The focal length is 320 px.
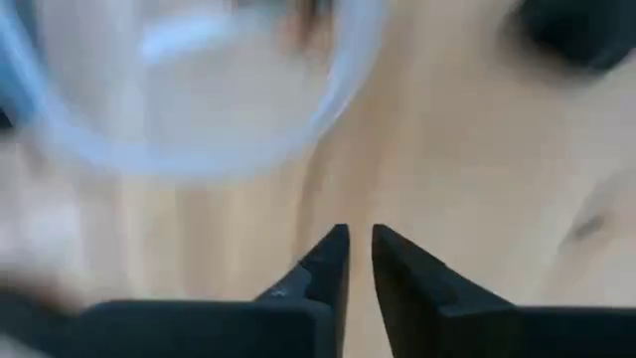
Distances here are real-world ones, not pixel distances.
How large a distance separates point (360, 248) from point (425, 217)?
0.142 ft

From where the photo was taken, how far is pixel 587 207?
0.141 m

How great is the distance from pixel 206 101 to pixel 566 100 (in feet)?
0.568

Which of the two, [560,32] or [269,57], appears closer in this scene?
[560,32]

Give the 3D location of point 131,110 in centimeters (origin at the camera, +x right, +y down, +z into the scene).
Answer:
(-11.9, -4.4, 20.0)

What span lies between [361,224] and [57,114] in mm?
224

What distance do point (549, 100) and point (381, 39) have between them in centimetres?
7.4

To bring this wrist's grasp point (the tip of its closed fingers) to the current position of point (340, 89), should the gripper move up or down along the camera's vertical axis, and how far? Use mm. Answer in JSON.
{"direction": "up", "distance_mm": 63}

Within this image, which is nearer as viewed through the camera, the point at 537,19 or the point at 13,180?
the point at 537,19

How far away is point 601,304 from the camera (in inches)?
6.11

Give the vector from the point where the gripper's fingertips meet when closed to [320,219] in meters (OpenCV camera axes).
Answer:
(-0.010, 0.003, 0.079)

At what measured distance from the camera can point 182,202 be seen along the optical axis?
0.219 metres

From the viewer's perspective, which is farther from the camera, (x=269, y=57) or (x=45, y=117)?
(x=45, y=117)

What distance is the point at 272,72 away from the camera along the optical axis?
0.162m

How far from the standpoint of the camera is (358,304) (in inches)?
8.10

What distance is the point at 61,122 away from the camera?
0.741 feet

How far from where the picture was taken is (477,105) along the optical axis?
13.9 centimetres

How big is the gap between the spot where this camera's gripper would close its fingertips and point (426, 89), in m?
0.078

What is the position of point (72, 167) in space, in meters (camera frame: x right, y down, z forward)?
(-0.186, -0.010, 0.238)

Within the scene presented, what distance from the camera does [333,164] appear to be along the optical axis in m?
0.172

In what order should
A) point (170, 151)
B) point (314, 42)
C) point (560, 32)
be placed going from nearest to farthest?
point (560, 32), point (314, 42), point (170, 151)

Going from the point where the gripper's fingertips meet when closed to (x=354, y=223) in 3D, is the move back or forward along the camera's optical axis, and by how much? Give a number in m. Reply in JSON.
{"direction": "forward", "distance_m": 0.073}

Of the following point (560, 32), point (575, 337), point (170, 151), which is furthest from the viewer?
point (170, 151)

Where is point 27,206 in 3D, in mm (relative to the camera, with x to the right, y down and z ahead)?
(-253, 22, 275)

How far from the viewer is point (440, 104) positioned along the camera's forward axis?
5.65 inches

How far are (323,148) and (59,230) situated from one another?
25.6 centimetres

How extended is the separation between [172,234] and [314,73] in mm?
161
